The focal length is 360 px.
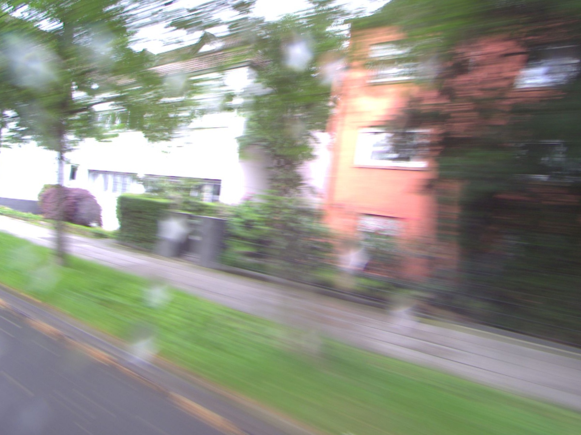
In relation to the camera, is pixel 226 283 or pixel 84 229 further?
pixel 84 229

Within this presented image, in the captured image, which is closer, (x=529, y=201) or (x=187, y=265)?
(x=529, y=201)

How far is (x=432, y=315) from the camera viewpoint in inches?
284

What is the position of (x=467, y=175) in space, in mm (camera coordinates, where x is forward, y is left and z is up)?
(6301, -3077, 694)

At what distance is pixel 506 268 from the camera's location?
6092mm

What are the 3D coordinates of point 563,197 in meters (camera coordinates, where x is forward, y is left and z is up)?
(5.62, -4.21, 0.30)

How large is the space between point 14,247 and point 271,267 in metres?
6.29

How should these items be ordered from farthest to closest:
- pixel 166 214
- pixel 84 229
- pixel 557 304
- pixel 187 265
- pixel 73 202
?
1. pixel 73 202
2. pixel 84 229
3. pixel 166 214
4. pixel 187 265
5. pixel 557 304

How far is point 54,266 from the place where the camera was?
21.5ft

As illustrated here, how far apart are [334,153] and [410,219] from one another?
12.7 ft

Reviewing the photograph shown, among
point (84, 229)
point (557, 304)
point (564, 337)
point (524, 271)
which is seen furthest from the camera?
point (84, 229)

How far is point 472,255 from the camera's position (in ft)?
22.6

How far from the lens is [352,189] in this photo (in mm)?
12788

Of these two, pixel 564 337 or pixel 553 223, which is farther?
pixel 564 337

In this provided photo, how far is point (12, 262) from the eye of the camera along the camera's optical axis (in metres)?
6.74

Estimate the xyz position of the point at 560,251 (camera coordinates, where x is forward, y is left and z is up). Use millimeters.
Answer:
(5676, -4226, -510)

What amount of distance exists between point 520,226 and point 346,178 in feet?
23.9

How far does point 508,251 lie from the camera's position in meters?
6.09

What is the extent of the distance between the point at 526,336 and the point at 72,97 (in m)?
9.24

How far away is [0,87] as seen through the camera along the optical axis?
24.1 ft

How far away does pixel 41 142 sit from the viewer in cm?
870

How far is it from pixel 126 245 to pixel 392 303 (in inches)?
352

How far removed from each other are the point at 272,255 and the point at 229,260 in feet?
4.28
